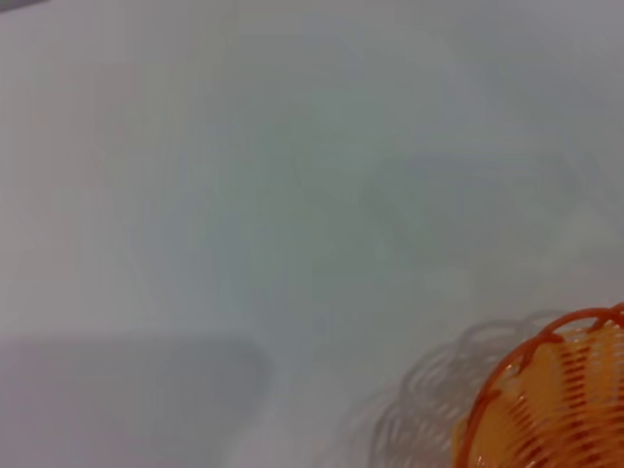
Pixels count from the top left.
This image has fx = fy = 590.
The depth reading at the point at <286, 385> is 8.7 inches.
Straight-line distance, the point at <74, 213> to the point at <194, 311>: 2.4 inches.
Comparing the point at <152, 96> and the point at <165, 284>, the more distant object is the point at <152, 96>.
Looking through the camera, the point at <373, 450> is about 8.5 inches away.
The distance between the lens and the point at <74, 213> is 9.2 inches.
